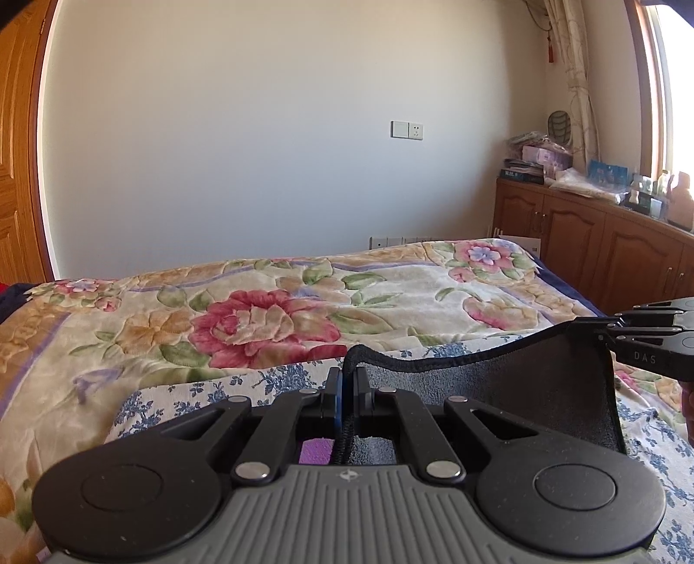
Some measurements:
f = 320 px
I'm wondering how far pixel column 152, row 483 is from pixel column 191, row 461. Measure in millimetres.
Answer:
11 millimetres.
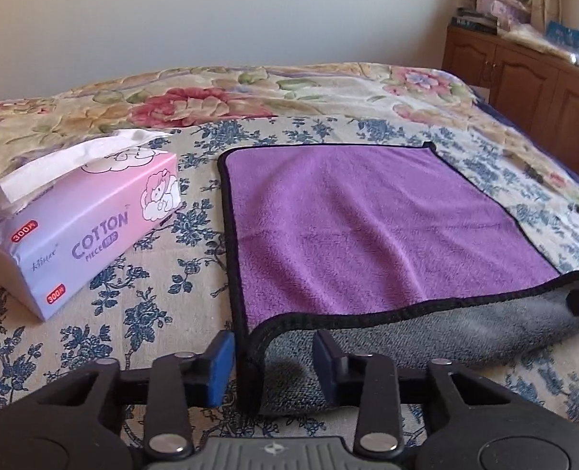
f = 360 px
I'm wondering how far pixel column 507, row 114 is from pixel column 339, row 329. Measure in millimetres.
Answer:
1517 millimetres.
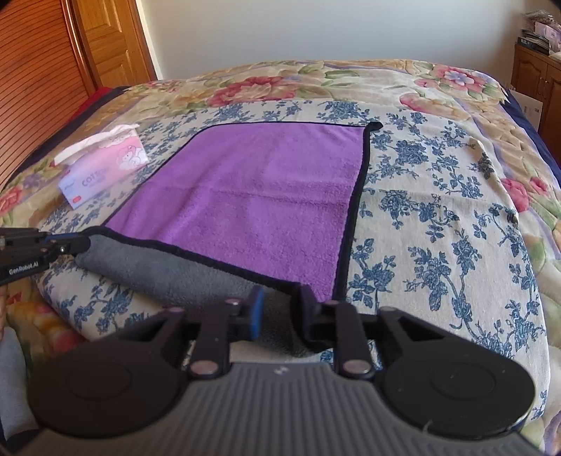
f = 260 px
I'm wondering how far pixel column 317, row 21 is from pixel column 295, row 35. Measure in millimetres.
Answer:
162 millimetres.
